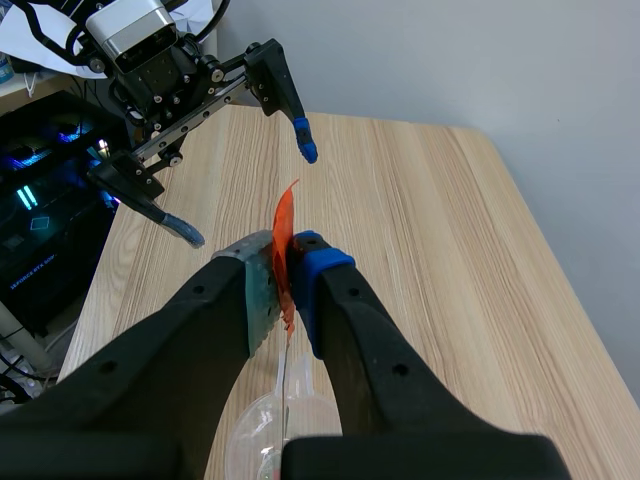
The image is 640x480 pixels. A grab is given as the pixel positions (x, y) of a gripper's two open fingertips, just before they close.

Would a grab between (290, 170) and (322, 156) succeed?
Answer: Yes

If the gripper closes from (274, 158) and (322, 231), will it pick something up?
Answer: No

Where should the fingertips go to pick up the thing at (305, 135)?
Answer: [[286, 170], [323, 154]]

